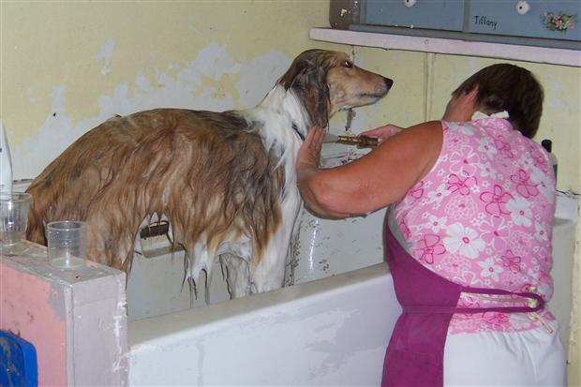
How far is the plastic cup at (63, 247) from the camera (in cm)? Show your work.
Endpoints: (66, 220), (66, 268)
Actual size ≈ 9.4 cm
Size in the image = 268 − 220 = 48 px
Focal length ≈ 800 px
Distance = focal length × actual size ÷ size in the image = 800 × 9.4 ÷ 48 = 156.7 cm
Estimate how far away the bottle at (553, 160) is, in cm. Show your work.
Endpoints: (541, 141), (557, 180)
Actual size ≈ 13.7 cm
Size in the image = √((557 − 541)² + (180 − 141)²) = 42 px
Distance = focal length × actual size ÷ size in the image = 800 × 13.7 ÷ 42 = 261.0 cm
